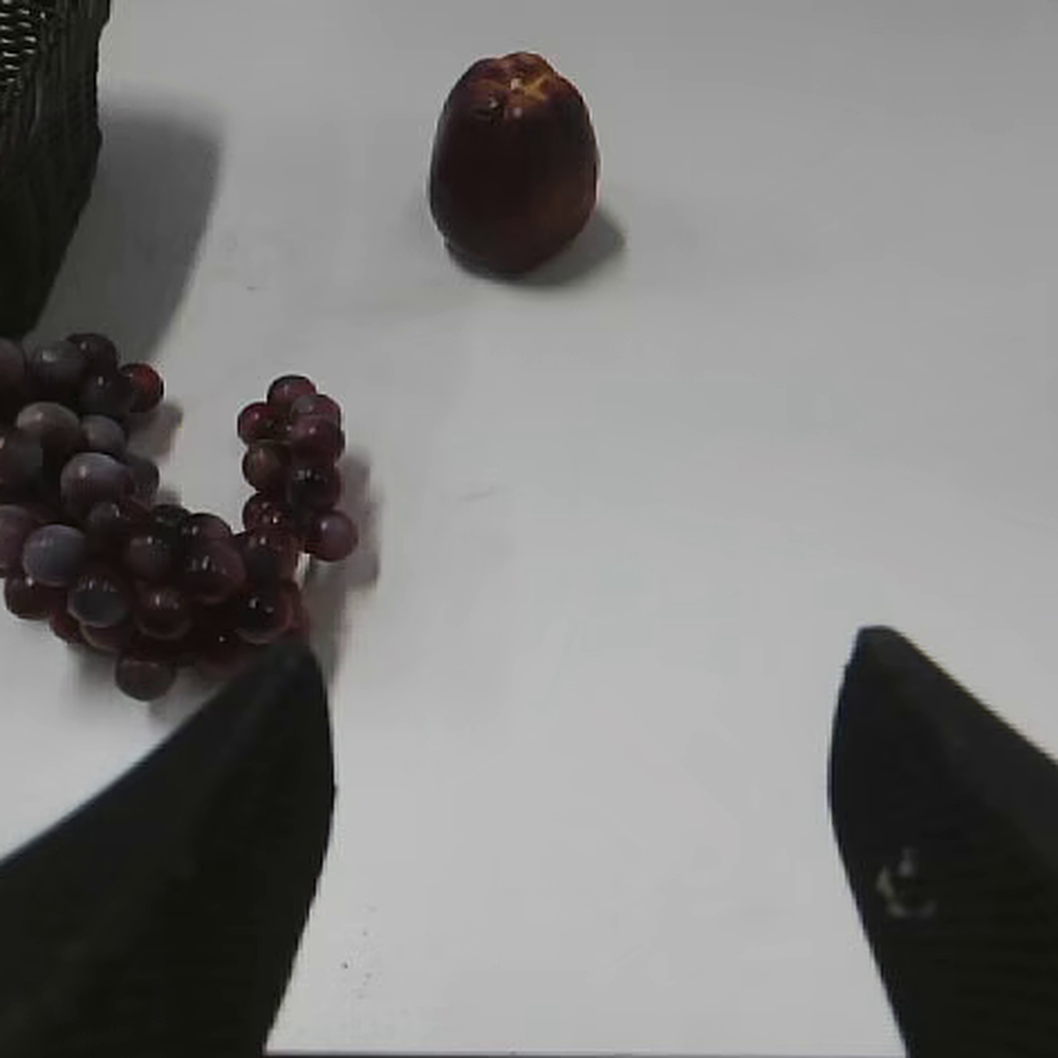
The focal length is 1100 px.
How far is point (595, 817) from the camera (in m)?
0.311
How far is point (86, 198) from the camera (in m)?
0.462
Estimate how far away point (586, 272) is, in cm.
44.3
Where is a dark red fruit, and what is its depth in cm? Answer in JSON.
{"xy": [518, 162], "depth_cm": 40.2}
